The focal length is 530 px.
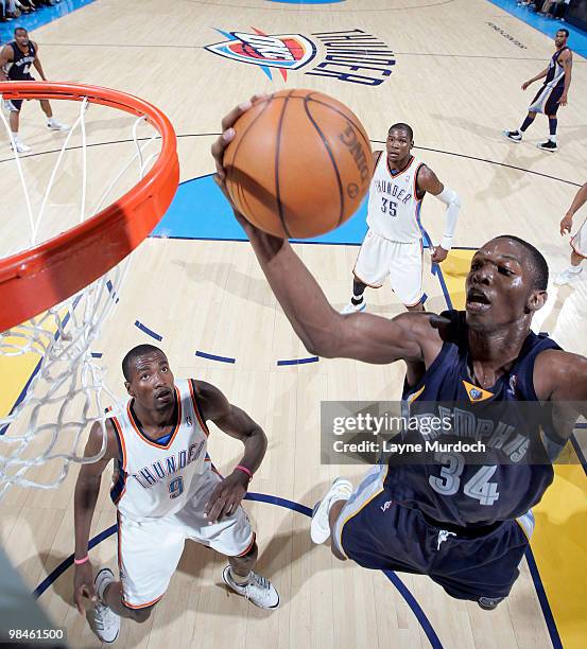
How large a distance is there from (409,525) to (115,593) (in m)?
1.37

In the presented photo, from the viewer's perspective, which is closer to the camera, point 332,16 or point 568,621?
point 568,621

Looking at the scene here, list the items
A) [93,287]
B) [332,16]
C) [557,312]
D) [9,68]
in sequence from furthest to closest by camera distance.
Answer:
[332,16], [9,68], [557,312], [93,287]

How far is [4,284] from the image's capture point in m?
1.33

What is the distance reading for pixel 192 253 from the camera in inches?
207

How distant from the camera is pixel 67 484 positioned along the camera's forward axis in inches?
126

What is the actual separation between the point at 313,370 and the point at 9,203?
4.05m

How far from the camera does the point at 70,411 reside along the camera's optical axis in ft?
11.7

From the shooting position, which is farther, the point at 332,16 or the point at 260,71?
the point at 332,16

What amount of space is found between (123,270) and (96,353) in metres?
1.87

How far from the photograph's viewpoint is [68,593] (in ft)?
8.84

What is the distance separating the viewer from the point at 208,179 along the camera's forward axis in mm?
6578

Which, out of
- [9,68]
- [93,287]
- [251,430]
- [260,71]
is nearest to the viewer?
[93,287]

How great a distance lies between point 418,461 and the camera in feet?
6.76

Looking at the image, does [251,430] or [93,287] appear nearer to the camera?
[93,287]

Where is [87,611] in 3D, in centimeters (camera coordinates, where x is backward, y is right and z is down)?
(-255, -99, 138)

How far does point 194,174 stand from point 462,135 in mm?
4109

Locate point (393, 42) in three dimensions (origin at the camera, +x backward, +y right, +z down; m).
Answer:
(-12.17, 2.29, -6.47)

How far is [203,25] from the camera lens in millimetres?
12844

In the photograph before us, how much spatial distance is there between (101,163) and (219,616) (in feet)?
18.5

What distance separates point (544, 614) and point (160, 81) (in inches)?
376

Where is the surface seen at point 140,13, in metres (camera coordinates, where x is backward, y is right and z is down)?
(-13.65, -3.93, -8.01)

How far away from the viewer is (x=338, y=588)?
9.19 ft
